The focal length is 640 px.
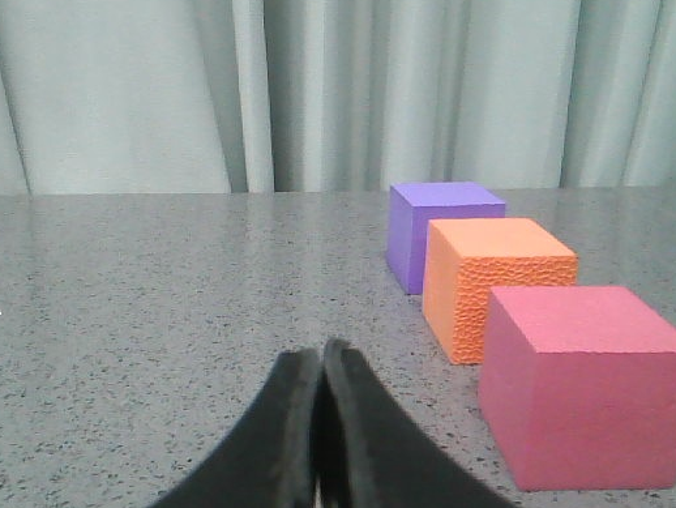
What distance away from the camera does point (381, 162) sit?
2.254 feet

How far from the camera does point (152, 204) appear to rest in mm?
607

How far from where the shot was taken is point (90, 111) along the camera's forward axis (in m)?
0.614

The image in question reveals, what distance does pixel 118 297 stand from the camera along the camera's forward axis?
0.406 meters

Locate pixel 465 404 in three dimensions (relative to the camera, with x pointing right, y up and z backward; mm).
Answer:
(59, -70, -301)

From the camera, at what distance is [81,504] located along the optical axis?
9.16 inches

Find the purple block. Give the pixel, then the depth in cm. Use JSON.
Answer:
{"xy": [411, 240], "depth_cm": 40.7}

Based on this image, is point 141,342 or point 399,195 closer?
point 141,342

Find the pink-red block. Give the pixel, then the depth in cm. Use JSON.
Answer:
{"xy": [585, 383], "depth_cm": 23.2}

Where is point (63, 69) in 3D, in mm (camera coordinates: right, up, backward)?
(-260, 174, -599)

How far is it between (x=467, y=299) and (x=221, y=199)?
367 mm

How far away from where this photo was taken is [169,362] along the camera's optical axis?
330 millimetres

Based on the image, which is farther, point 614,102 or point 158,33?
point 614,102

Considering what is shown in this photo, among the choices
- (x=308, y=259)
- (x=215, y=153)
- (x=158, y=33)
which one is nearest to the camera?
(x=308, y=259)

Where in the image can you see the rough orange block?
[497,278]

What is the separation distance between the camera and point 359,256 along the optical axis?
0.484m

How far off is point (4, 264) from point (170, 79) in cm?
24.6

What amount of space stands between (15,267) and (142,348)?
0.560ft

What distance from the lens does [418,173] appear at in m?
0.680

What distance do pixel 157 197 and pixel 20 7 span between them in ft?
0.686
